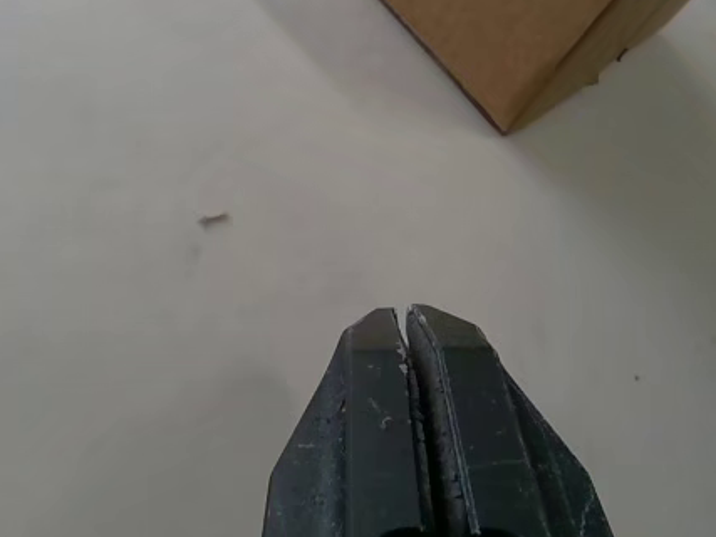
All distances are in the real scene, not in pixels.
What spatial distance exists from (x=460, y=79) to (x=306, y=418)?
0.13 m

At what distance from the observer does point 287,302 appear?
127mm

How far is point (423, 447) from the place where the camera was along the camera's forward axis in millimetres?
67

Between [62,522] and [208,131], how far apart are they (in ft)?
0.27

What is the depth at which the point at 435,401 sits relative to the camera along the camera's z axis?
0.07 m

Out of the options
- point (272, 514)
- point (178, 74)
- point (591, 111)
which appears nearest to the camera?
point (272, 514)

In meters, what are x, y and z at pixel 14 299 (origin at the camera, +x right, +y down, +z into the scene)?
(-0.058, 0.005, 0.109)

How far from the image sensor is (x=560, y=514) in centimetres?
6.1

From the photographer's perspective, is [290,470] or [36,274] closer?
[290,470]

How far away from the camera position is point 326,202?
0.14 meters

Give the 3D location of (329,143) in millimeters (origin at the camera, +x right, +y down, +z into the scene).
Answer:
(-7, -29, 153)

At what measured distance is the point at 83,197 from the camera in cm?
12.2

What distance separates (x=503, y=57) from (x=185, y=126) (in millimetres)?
81

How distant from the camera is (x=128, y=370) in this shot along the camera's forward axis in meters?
0.11

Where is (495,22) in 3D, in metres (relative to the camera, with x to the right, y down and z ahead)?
(0.034, -0.060, 0.163)

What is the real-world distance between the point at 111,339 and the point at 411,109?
9.7cm

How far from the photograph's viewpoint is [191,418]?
10.9cm

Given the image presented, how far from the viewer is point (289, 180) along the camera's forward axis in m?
0.14

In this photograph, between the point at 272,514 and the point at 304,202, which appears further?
the point at 304,202

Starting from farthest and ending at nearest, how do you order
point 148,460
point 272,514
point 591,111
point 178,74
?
point 591,111
point 178,74
point 148,460
point 272,514

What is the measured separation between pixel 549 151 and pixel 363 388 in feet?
0.43

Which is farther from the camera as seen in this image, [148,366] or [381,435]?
[148,366]
